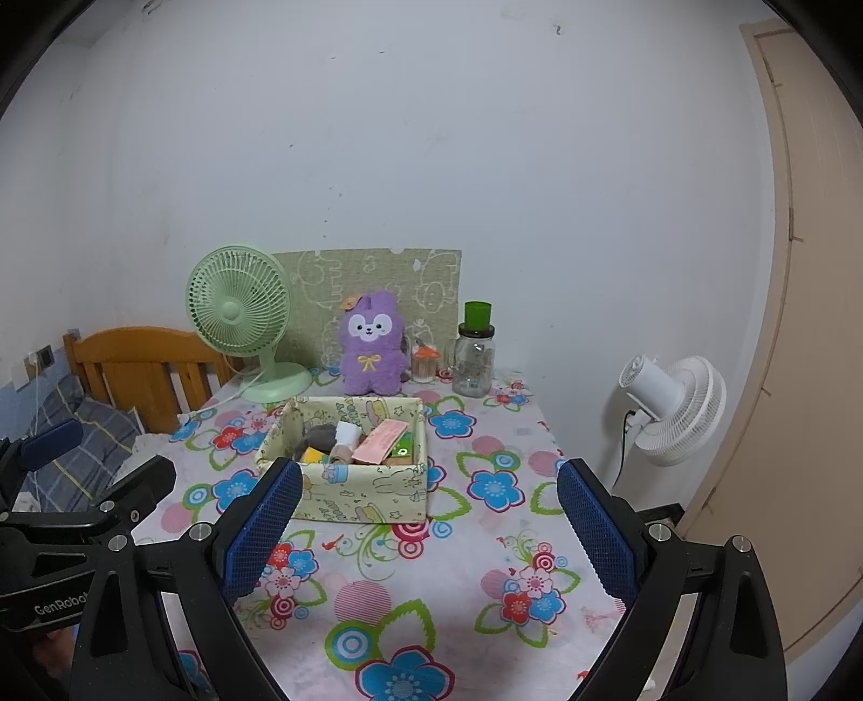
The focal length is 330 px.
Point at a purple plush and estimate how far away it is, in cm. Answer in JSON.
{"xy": [372, 363], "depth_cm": 65.3}
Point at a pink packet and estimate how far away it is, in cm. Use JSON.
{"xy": [382, 439], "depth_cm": 41.7}
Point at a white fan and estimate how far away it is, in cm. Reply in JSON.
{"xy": [681, 400], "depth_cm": 60.4}
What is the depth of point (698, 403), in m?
0.55
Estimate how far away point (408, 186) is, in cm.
63.2
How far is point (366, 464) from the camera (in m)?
0.39
